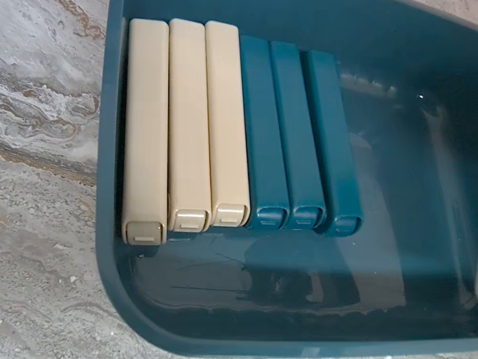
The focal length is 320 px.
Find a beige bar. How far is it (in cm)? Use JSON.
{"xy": [146, 80], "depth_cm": 20.7}
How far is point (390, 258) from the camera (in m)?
0.275
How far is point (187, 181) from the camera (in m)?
0.204
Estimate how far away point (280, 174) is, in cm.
21.9
